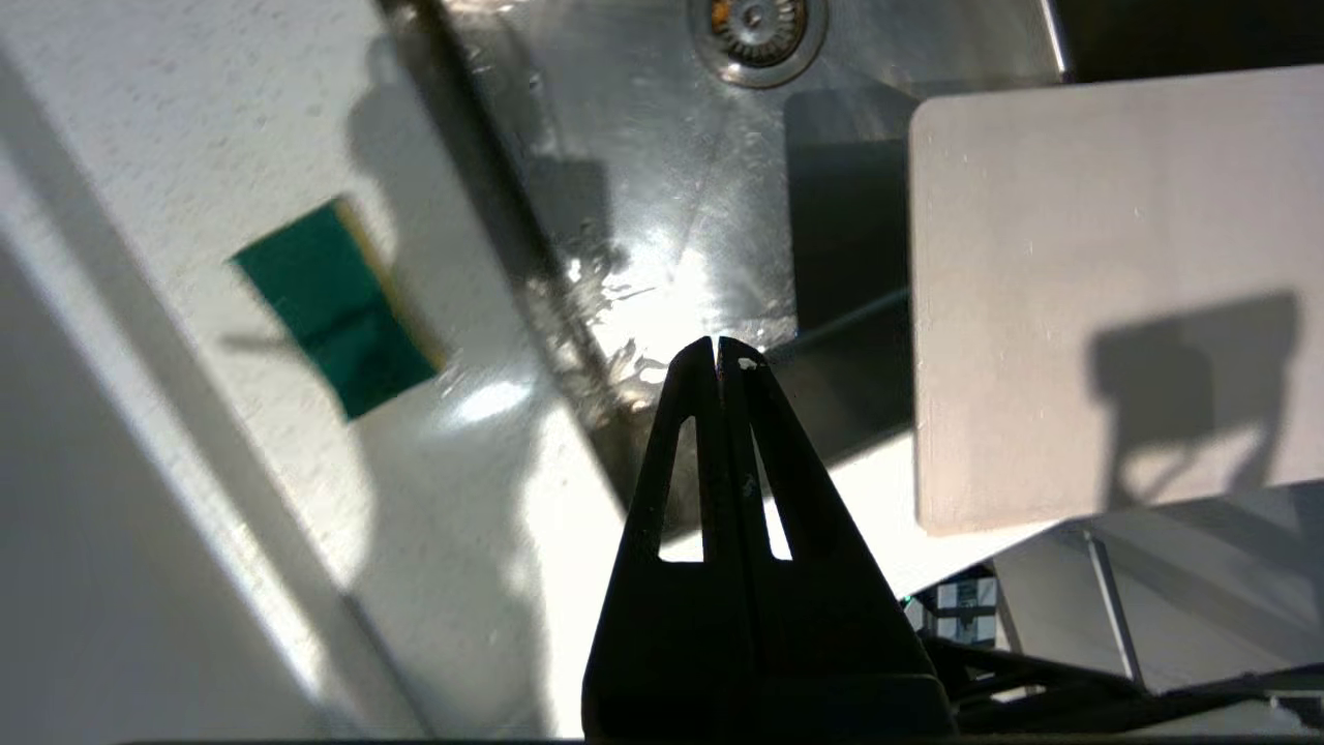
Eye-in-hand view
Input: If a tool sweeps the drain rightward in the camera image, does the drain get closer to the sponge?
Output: no
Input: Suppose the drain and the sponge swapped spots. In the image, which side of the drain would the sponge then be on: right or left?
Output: right
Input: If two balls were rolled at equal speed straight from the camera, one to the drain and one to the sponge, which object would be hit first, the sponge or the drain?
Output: the sponge
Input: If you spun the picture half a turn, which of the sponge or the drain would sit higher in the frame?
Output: the sponge
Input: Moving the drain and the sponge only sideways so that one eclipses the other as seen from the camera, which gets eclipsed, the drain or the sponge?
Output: the drain
